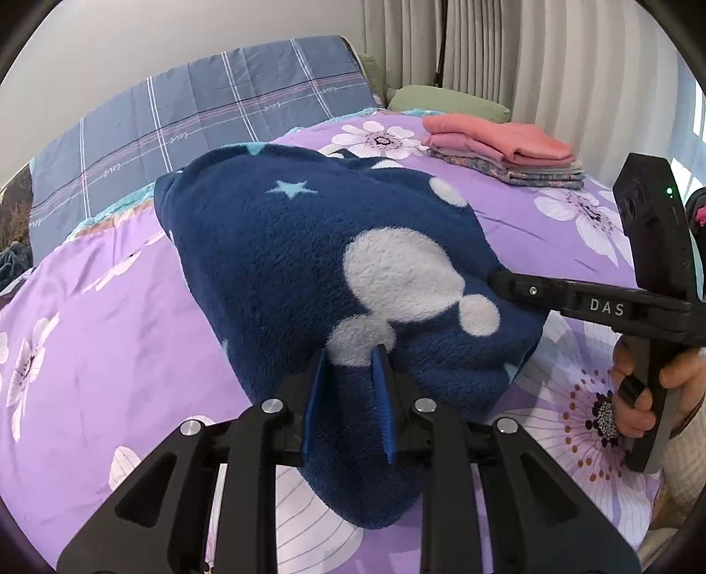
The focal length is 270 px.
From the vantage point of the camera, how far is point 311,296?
116 mm

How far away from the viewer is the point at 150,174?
0.617 meters

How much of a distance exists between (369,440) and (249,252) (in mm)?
97

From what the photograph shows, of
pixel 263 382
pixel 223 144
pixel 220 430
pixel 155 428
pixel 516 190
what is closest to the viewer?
pixel 220 430

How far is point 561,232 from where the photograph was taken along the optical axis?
250 millimetres

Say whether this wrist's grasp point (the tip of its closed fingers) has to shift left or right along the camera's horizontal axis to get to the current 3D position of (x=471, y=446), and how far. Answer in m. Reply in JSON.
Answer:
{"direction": "right", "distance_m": 0.034}

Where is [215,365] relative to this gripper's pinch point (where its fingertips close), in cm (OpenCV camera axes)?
(-10.2, 2.4, 5.6)

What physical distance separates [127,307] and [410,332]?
29.1 cm

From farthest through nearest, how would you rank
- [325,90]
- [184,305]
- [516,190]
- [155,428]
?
1. [325,90]
2. [516,190]
3. [184,305]
4. [155,428]

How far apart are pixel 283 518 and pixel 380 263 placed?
154 millimetres

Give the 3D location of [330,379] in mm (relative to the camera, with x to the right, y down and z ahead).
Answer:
(-8, 37, 106)

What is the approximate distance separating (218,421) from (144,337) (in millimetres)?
121

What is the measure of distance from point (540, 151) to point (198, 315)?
0.495 metres

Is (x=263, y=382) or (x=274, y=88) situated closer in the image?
(x=263, y=382)

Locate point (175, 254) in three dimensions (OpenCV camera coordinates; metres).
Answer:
(-0.211, -0.042, 0.282)

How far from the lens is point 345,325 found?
0.116m

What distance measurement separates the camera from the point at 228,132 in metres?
0.743

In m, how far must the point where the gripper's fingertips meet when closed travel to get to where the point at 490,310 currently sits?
0.081

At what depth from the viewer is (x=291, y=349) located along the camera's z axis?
0.112 metres

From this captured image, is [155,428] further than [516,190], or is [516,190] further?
[516,190]

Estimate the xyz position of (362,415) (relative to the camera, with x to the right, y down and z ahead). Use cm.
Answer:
(0.5, 5.0, 9.9)

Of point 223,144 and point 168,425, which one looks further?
point 223,144

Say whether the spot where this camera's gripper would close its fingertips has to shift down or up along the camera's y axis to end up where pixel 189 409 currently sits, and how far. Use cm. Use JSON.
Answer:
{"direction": "down", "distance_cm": 5.3}

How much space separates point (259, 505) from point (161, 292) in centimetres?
27.0

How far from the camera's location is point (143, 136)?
594 millimetres

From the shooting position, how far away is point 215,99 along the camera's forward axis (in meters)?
0.704

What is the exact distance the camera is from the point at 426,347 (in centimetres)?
11.6
